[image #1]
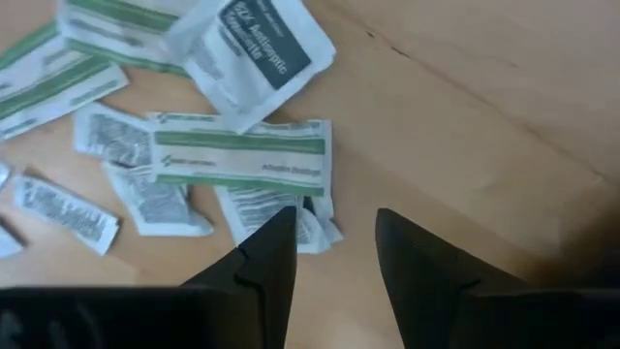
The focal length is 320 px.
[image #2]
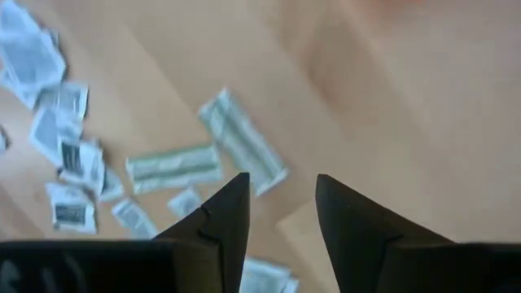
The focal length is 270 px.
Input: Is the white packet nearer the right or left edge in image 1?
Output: left
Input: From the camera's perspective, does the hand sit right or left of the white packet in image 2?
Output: right
